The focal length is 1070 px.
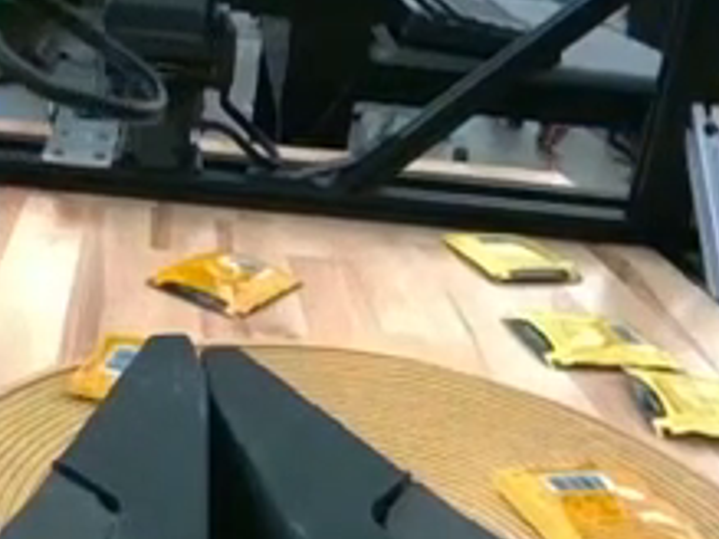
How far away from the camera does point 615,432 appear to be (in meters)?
0.574

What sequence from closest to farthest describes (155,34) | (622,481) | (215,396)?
(215,396)
(622,481)
(155,34)

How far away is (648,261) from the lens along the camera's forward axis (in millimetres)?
816

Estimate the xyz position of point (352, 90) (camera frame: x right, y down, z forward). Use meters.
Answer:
(-0.010, -0.171, 1.030)

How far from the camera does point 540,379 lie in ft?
2.047

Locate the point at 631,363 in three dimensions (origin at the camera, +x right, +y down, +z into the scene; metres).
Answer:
(0.149, 0.052, 0.659)

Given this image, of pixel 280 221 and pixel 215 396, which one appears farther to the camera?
pixel 280 221

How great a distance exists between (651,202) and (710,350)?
7.06 inches

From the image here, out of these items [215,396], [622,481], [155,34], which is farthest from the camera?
[155,34]

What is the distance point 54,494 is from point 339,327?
22.26 inches

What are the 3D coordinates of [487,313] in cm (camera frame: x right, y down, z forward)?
(7.4, 2.6, 69.1)

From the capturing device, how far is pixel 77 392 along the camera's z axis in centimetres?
50.9

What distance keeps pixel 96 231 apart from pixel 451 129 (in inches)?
11.65

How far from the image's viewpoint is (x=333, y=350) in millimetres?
595

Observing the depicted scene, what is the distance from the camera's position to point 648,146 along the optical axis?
83.5 cm

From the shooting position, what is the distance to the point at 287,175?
0.820 metres

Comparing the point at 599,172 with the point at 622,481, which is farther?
the point at 599,172

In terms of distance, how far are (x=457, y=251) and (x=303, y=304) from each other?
0.519 feet

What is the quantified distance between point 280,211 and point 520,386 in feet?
0.800

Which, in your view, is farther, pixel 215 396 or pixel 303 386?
pixel 303 386

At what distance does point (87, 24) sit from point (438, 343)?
317 mm

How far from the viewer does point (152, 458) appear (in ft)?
0.254

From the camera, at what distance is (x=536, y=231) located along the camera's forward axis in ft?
2.788
